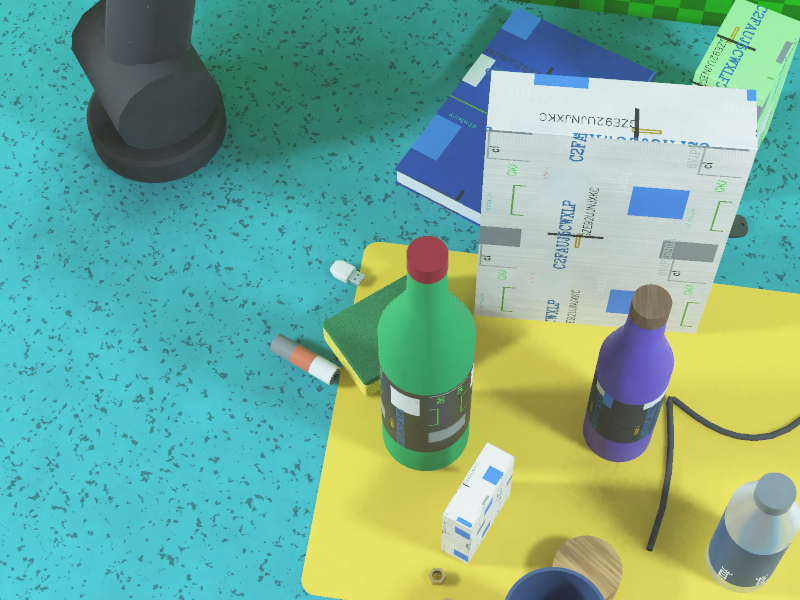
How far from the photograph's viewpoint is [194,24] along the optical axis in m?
1.574

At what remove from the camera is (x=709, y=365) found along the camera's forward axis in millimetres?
1374

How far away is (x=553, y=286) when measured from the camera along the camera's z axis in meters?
1.341

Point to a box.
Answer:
(608,195)

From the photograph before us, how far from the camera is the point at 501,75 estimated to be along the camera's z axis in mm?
1173

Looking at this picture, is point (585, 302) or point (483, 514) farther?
point (585, 302)

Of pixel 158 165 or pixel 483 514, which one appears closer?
pixel 483 514

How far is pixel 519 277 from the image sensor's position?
133.3 centimetres

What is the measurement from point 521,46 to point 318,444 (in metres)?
0.464

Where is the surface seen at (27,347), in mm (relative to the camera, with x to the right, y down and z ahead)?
(-338, 43, 1391)

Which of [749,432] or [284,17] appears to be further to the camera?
[284,17]

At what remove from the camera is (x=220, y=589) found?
1.277 metres

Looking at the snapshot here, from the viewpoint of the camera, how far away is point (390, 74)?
153.9 cm

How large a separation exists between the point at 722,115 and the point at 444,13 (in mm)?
494

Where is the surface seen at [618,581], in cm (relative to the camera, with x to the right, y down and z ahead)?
(17.8, 22.9, 124.8)

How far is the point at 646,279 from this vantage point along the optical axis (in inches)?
51.76

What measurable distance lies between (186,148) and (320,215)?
0.142 metres

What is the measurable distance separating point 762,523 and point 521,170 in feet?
1.072
